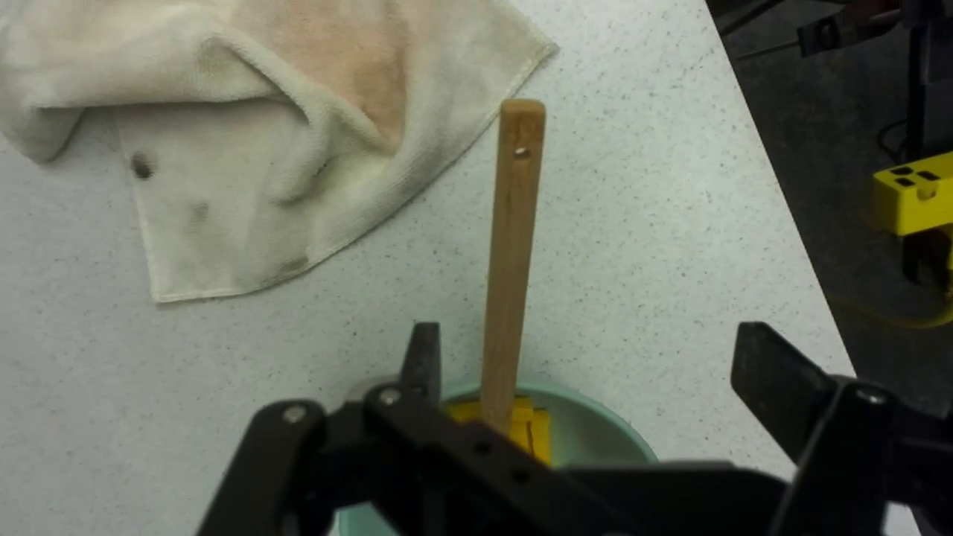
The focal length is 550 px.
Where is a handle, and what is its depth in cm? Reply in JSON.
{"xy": [521, 112], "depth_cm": 14.8}
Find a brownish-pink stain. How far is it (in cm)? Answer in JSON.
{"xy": [342, 39], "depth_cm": 29.7}
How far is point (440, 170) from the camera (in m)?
0.31
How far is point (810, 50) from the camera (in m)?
0.40
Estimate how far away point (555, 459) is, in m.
0.34
